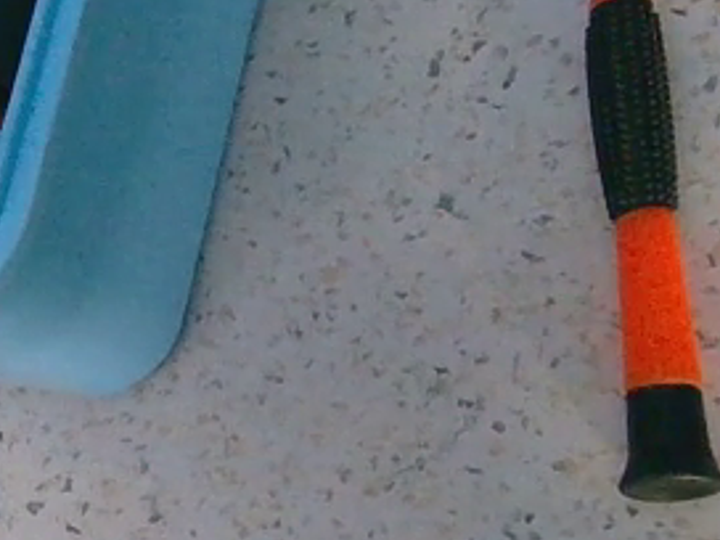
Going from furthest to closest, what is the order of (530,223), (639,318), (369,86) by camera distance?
(369,86) > (530,223) > (639,318)

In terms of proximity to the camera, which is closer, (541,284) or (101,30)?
(101,30)

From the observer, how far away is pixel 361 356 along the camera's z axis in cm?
20.9

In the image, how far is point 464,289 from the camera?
0.681 feet

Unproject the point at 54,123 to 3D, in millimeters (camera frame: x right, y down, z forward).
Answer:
(-49, -24, 165)

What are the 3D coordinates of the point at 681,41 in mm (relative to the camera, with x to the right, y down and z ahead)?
(58, -42, 212)

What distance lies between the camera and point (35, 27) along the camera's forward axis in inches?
6.68

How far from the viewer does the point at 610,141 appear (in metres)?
0.20

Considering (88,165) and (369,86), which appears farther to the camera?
(369,86)

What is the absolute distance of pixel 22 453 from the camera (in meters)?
0.23

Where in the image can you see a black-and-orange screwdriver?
(641, 189)

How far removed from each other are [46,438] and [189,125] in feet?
0.25

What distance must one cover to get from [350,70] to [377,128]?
17 mm

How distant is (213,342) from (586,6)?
0.327 ft

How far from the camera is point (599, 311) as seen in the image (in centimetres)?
19.8

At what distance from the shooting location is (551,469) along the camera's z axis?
0.19m

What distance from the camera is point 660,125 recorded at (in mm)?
198

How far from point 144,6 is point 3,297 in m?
0.06
